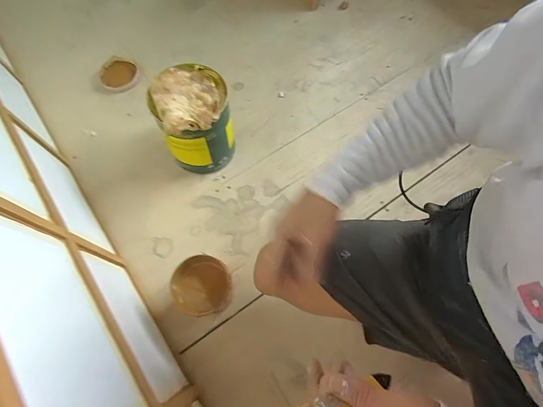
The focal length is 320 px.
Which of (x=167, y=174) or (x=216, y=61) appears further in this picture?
(x=216, y=61)

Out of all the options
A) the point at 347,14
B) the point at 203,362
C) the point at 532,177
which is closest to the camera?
the point at 532,177

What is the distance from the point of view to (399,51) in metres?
0.95

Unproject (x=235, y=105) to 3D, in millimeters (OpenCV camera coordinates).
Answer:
(-100, -274, 891)

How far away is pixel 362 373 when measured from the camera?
64.6 centimetres

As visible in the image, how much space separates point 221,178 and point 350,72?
1.624 ft

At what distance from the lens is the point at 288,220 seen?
1.227 ft

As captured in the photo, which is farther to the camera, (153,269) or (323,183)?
(153,269)

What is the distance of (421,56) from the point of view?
94.6cm

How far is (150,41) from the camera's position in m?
0.96

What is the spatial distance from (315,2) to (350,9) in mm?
113

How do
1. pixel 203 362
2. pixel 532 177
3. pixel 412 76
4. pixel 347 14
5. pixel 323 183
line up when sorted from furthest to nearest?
pixel 347 14 > pixel 412 76 > pixel 203 362 > pixel 323 183 > pixel 532 177

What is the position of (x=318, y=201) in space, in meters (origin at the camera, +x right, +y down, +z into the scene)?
(0.053, -0.002, 0.362)

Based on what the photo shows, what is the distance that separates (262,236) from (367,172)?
1.392 ft

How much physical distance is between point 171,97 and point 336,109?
0.47 m

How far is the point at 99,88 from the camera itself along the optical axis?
0.92m

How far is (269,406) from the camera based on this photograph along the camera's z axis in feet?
2.07

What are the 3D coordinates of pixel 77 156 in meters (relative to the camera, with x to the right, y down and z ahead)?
(-0.496, -0.119, 0.816)

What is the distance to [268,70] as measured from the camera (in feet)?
3.03

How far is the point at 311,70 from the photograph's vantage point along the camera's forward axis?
37.03 inches

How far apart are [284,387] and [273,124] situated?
63.4cm

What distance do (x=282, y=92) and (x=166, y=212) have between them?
0.46 metres
